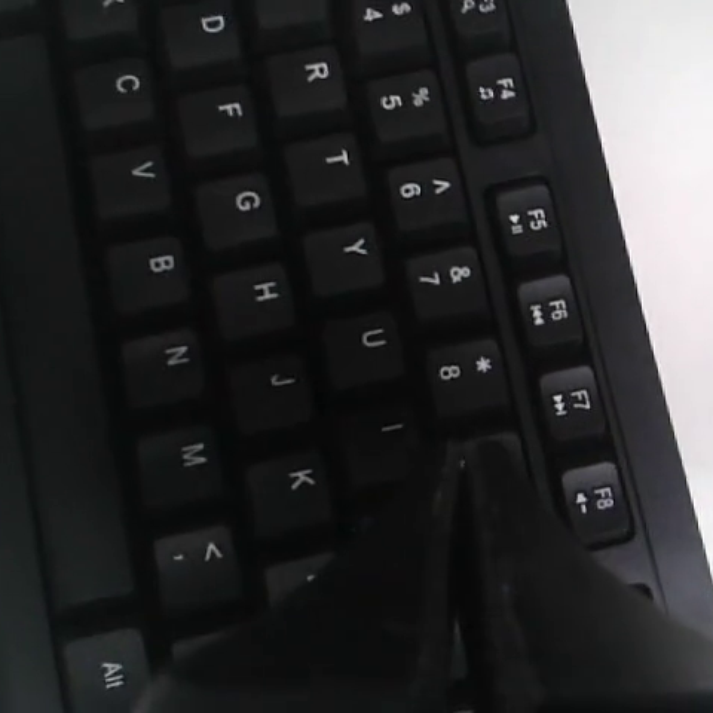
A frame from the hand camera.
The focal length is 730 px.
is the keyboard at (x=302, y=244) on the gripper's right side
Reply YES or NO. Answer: NO
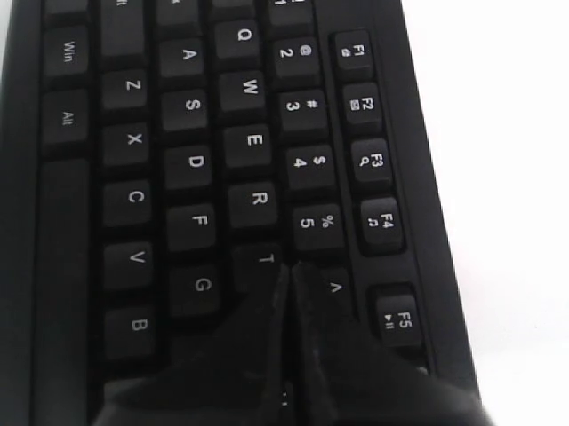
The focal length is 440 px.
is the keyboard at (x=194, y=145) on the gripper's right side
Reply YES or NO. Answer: NO
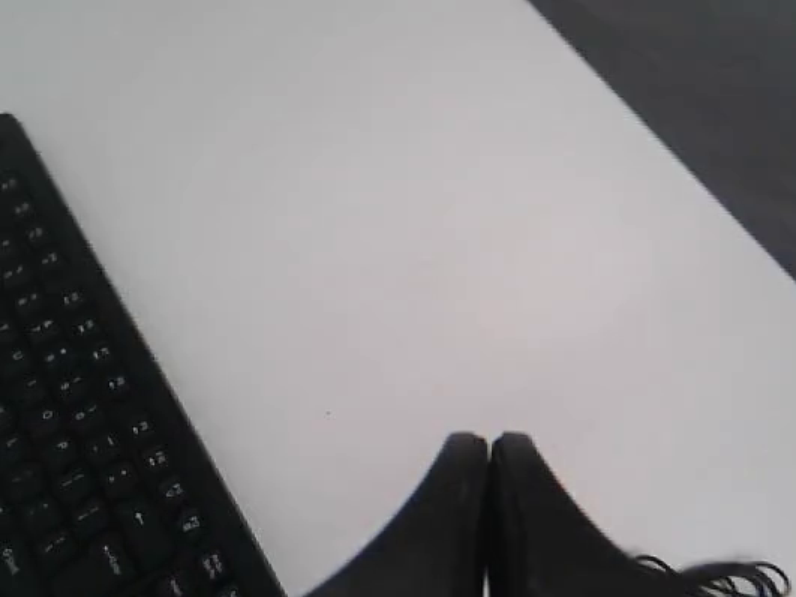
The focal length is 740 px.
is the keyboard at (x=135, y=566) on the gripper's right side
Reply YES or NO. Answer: NO
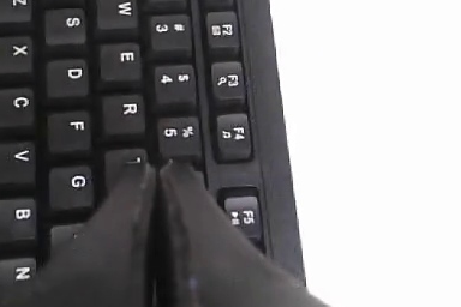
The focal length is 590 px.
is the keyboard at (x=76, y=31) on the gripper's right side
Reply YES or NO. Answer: NO
